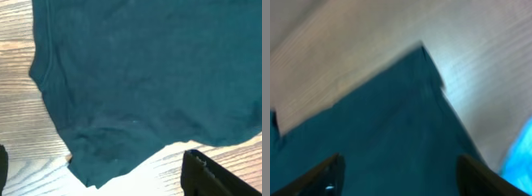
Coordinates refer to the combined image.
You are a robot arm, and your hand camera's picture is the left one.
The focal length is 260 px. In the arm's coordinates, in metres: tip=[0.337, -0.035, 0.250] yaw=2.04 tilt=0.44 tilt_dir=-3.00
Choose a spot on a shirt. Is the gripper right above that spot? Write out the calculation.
Shirt: pixel (177, 24)
Spot straight below the gripper: (67, 83)
Gap right in the image ≈ 0.152 m
Gap up in the image ≈ 0.081 m
Image right, in the arm's axes = (cos(yaw), sin(yaw)) = (cos(2.04), sin(2.04)) = (-0.452, 0.892)
Image up, in the arm's axes = (-sin(yaw), cos(yaw)) = (-0.892, -0.452)
Move = gap right * image right + gap up * image up = 0.152 * (-0.452, 0.892) + 0.081 * (-0.892, -0.452) = (-0.141, 0.099) m
Target = tip + move = (0.337, -0.035) + (-0.141, 0.099) = (0.196, 0.064) m
Distance to move = sqrt((-0.141)^2 + 0.099^2) = 0.172 m
Lined up (within 0.02 m)? 0.172 >= 0.02, so no
